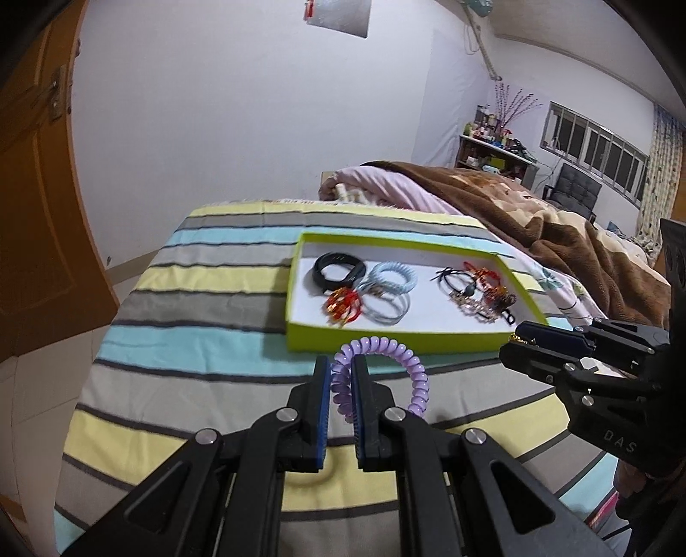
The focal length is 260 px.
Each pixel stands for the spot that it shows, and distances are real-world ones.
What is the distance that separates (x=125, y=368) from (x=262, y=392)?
12.9 cm

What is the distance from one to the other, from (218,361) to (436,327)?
20.3cm

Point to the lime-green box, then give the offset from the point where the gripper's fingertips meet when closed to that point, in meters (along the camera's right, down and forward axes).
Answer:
[321, 338], offset (-0.013, -0.001, 0.070)

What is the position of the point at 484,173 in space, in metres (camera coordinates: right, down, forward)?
(0.746, -0.622, 1.108)

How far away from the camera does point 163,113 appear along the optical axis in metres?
0.71

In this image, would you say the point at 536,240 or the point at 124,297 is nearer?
the point at 536,240

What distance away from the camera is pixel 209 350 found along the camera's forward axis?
0.20m

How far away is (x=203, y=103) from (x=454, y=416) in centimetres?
127.8

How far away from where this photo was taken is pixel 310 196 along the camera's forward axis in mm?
1435

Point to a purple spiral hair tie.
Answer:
[414, 369]

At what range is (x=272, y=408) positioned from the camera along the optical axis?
17.1 cm

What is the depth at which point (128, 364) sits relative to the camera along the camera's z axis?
6.65 inches

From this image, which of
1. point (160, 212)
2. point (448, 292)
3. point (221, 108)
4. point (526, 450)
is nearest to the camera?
point (526, 450)

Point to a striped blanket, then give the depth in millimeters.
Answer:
(193, 300), 238 millimeters

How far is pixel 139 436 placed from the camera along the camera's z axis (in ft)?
0.42

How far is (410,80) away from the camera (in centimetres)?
127.3

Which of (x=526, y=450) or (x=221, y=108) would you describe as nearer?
(x=526, y=450)

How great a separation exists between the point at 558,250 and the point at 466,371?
62.8 cm

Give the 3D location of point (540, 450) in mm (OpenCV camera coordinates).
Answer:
(172, 133, 146)

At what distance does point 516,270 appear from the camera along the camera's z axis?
1.185 feet
